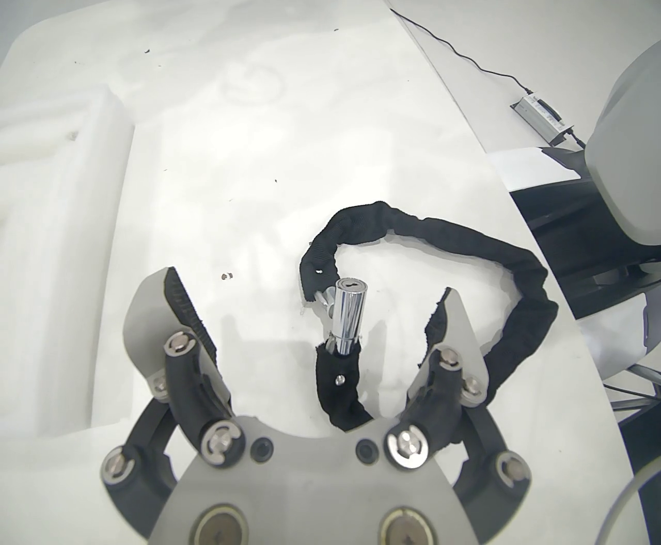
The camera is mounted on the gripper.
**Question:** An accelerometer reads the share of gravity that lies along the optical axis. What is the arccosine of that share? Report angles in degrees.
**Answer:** About 20°

